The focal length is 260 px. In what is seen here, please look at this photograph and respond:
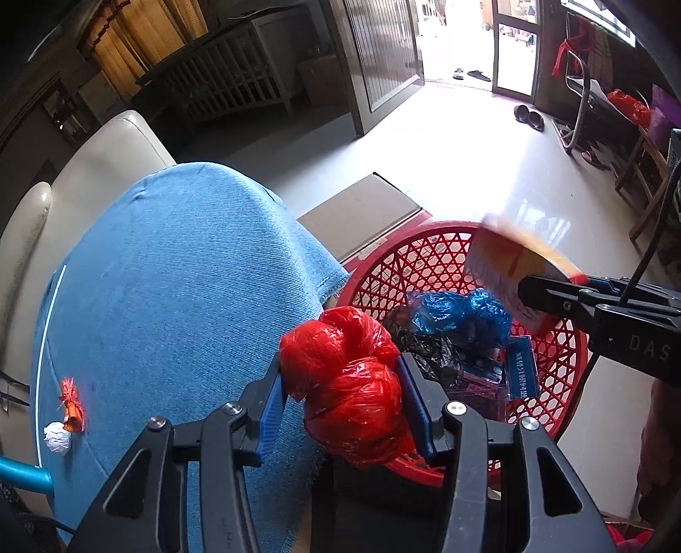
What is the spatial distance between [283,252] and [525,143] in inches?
61.58

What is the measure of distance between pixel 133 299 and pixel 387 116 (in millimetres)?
1612

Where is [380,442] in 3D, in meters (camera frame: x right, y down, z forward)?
(0.016, 0.059, 0.090)

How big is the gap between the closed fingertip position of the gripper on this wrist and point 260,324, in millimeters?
76

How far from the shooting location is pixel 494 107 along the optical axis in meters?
1.21

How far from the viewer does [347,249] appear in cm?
41.0

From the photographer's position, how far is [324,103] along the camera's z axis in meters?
1.49

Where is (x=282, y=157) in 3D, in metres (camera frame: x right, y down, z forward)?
(-0.327, -0.769, 1.321)

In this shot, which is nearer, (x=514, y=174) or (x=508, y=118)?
(x=514, y=174)

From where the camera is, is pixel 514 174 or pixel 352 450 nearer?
pixel 352 450

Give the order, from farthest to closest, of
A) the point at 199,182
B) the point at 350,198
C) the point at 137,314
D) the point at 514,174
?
the point at 514,174
the point at 350,198
the point at 199,182
the point at 137,314

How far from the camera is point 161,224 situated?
281 millimetres

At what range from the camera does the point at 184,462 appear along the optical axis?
6.0 cm

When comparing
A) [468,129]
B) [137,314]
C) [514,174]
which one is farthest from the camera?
[468,129]

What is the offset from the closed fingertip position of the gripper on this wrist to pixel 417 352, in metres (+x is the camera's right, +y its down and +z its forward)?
(0.082, 0.028, 0.129)

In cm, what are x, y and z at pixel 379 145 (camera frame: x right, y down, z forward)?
(20.3, -75.1, 117.8)

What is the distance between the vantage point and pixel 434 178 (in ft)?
3.29

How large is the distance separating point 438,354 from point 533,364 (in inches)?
4.25

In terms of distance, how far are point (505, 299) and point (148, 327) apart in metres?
0.31

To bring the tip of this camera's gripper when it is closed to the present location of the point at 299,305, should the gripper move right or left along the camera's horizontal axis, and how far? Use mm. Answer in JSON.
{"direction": "left", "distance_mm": 28}

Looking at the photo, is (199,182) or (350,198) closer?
(199,182)

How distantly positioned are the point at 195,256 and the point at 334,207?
10.94 inches

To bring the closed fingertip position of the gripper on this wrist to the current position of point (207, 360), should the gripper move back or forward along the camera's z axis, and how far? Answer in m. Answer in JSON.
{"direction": "forward", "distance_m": 0.046}

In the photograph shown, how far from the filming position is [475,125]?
1.14m

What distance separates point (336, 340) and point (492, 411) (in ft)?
0.78

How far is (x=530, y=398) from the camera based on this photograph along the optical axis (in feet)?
0.65

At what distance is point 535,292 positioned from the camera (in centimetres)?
11.8
